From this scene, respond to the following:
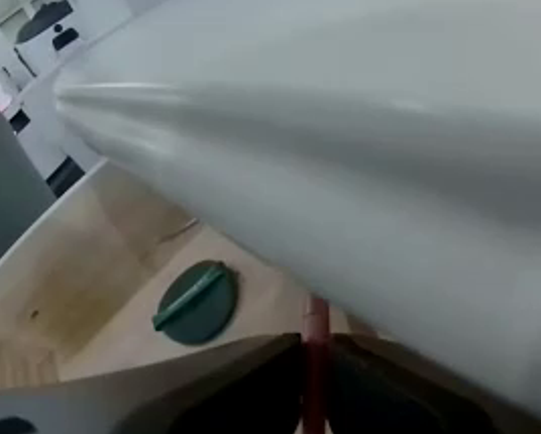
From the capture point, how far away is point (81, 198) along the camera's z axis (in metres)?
0.200

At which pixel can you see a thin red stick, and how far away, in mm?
[311, 404], 104 mm

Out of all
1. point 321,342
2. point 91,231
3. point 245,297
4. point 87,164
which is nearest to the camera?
point 321,342

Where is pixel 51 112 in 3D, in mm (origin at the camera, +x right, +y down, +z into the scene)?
(-556, -247, 669)

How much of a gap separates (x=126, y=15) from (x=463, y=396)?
964mm

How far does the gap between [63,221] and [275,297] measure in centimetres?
15.4

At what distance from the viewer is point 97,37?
67.2cm

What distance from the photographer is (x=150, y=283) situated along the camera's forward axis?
0.226m

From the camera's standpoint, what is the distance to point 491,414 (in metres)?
0.052

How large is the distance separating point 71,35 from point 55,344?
207.4 cm

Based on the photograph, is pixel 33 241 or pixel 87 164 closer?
pixel 33 241

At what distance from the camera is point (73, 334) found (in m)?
0.220

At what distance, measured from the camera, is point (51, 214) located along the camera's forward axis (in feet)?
0.629

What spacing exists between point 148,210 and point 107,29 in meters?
0.735

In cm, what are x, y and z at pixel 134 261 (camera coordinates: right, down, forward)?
(-10.7, 3.5, 23.5)

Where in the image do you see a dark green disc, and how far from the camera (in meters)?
[196,301], 0.185 meters

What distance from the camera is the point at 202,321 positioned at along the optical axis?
17.7 centimetres

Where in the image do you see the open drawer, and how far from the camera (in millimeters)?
(41, 309), 205 millimeters

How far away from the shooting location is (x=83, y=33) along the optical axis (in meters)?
1.572

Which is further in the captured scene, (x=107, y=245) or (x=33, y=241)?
(x=107, y=245)
